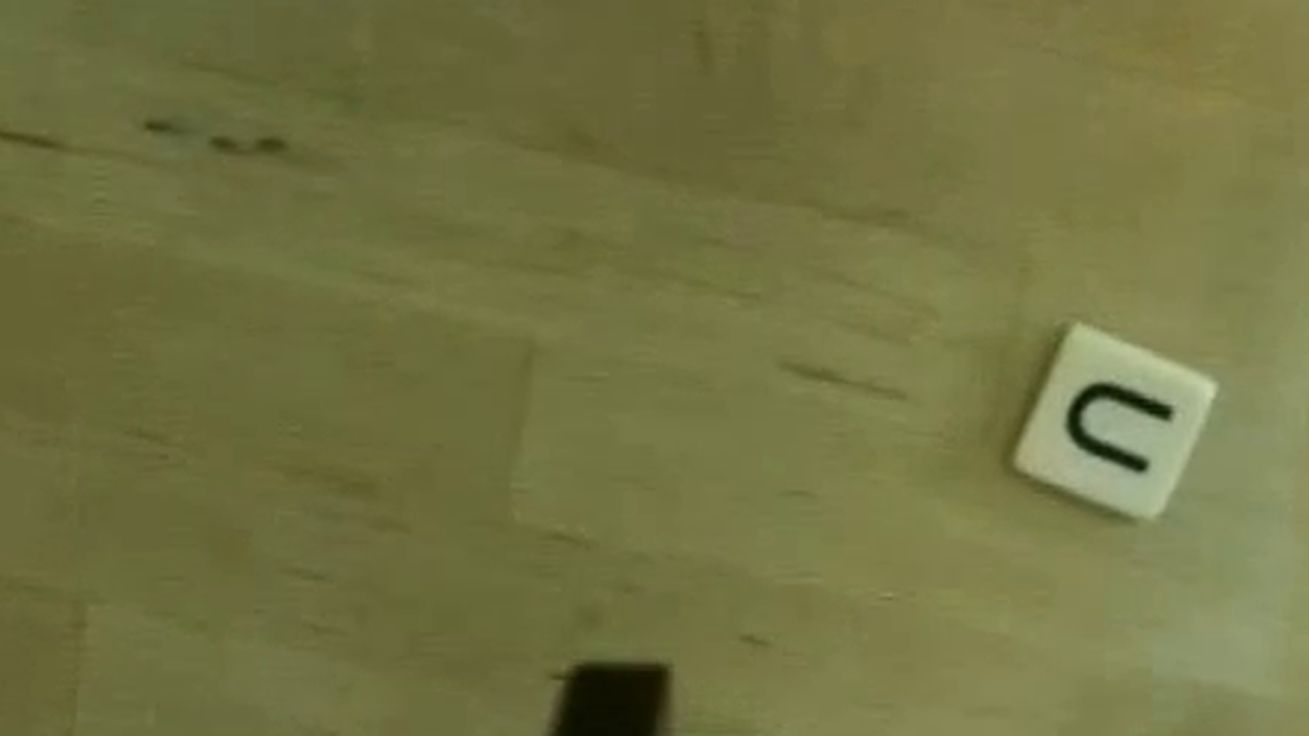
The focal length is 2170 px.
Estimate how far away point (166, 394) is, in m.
0.268
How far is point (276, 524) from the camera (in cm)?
27.2
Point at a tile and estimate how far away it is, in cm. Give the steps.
Location: (1118, 415)
Endpoints: (1041, 393), (1190, 457)
Span in pixels = sqrt((1190 - 1041)**2 + (457 - 393)**2) = 162 px
True span ~ 1.9 cm
Depth = focal length * true span / span in pixels = 2170 * 1.9 / 162 = 25.5 cm
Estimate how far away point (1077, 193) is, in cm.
25.0
